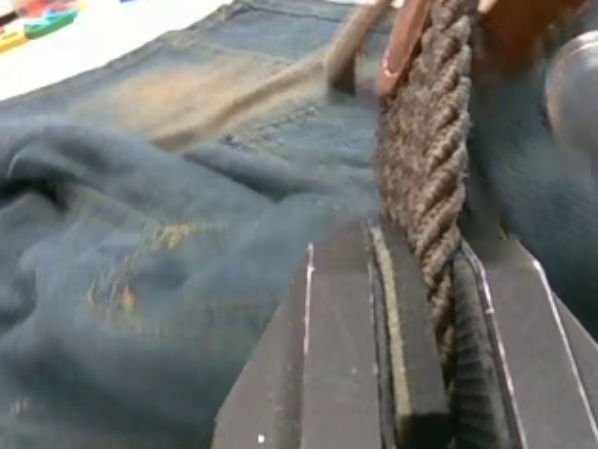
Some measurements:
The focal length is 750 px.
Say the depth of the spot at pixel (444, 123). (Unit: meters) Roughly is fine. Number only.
0.08
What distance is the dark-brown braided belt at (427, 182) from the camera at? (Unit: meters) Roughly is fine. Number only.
0.08
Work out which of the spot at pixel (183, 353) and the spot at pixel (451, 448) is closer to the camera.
spot at pixel (451, 448)
